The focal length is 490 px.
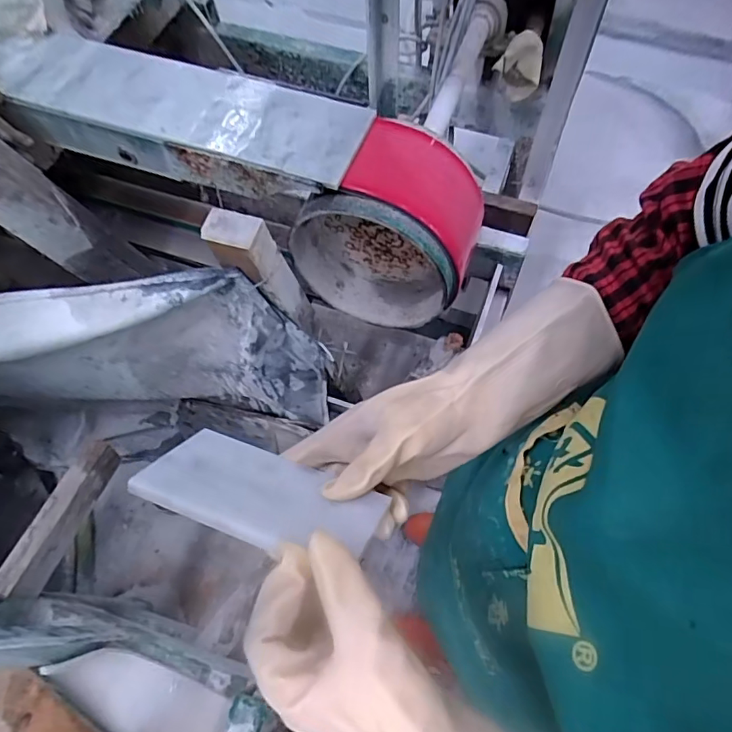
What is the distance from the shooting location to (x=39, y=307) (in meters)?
0.731

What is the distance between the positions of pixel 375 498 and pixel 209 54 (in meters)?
1.390

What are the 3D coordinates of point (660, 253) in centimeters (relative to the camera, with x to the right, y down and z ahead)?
(19.4, -7.1, 31.9)

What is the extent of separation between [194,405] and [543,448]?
941mm

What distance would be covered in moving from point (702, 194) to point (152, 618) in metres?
1.082

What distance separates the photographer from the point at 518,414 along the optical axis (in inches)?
13.61

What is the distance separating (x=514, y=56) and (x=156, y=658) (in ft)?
4.064

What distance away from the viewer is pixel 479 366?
339mm

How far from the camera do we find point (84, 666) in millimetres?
697

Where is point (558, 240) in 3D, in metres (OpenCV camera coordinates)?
(0.609, -0.381, 1.555)

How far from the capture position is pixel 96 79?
78.3cm

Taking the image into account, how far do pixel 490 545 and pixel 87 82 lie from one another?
0.850m

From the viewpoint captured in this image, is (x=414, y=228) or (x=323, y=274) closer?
(x=414, y=228)

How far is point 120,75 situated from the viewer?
78.2cm

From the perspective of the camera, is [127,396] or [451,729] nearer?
[451,729]

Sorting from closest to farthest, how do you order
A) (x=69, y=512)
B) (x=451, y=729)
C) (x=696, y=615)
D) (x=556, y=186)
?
1. (x=696, y=615)
2. (x=451, y=729)
3. (x=69, y=512)
4. (x=556, y=186)

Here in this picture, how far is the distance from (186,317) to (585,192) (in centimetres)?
132.3

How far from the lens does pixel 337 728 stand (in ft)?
0.740

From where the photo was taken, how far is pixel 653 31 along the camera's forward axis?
1.906m

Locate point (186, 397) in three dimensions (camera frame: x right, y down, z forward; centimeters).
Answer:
(-38.8, 7.9, 109.2)

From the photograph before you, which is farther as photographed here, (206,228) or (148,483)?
(206,228)

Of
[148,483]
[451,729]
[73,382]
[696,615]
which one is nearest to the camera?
[696,615]

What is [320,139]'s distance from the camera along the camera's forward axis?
2.320ft
